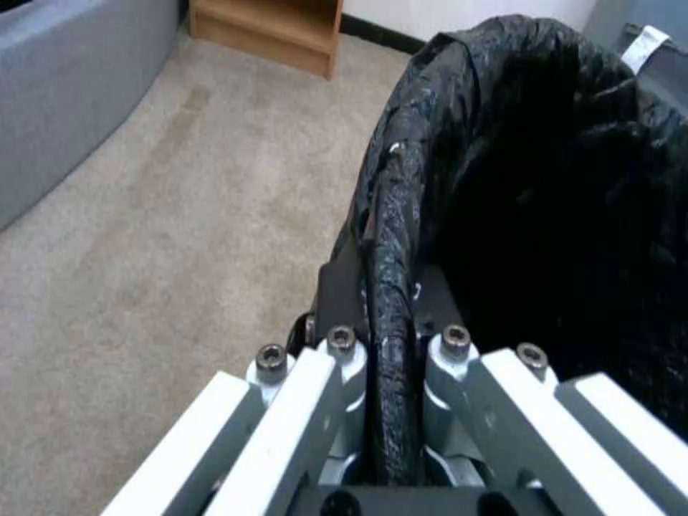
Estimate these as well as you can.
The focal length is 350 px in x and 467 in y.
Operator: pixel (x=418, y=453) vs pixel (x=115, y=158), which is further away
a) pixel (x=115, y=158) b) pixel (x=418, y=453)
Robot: a) pixel (x=115, y=158)
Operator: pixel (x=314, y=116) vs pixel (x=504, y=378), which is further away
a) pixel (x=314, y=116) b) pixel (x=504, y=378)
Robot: a) pixel (x=314, y=116)
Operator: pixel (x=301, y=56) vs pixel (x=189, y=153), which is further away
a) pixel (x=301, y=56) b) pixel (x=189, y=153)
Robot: a) pixel (x=301, y=56)
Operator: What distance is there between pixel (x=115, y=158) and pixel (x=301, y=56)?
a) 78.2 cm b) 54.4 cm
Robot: b) 54.4 cm
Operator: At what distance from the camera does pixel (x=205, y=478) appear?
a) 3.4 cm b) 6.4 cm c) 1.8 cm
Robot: b) 6.4 cm
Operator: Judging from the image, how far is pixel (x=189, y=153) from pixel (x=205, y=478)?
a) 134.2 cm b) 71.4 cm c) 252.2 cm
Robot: b) 71.4 cm
